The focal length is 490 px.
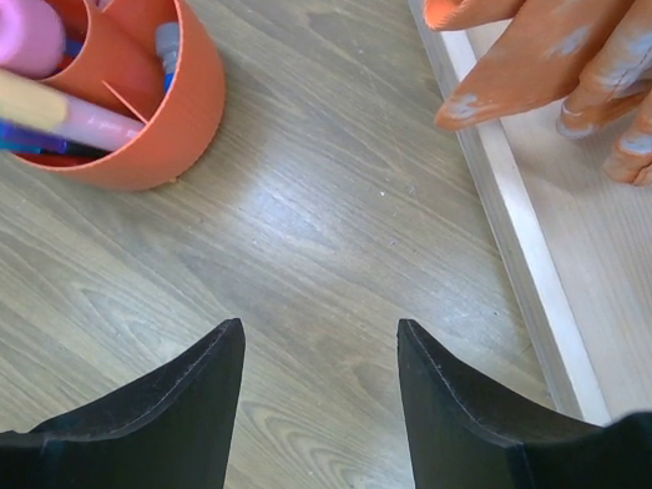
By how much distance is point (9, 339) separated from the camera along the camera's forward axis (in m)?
0.39

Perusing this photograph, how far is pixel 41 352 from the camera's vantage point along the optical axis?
38.6cm

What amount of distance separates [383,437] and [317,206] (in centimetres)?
17.7

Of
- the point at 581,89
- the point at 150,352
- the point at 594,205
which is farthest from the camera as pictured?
the point at 150,352

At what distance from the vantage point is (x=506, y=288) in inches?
13.86

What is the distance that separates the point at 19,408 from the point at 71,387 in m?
0.05

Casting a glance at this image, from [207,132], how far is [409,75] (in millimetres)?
159

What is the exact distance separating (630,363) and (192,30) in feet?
1.21

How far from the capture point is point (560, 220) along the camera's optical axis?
1.145 feet

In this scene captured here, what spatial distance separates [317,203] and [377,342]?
0.372ft

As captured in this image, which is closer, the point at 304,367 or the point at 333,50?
the point at 304,367

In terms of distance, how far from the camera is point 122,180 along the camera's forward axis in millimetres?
335

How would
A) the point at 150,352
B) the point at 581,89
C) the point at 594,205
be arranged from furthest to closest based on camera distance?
the point at 150,352 > the point at 594,205 > the point at 581,89

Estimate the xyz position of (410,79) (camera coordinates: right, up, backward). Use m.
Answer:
(0.065, 0.127, -0.380)

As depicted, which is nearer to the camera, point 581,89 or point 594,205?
point 581,89

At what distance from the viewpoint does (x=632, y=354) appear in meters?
0.33

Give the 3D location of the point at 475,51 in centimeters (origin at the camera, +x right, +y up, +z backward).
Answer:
(11.3, 14.5, -37.0)

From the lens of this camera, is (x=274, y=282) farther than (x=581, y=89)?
Yes

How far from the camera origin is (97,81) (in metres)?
0.29

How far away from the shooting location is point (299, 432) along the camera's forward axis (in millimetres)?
355

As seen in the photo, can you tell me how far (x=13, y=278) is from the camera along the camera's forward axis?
397 millimetres

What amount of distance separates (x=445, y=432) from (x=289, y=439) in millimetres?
300

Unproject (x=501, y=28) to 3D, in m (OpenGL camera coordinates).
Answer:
(0.133, 0.163, -0.371)
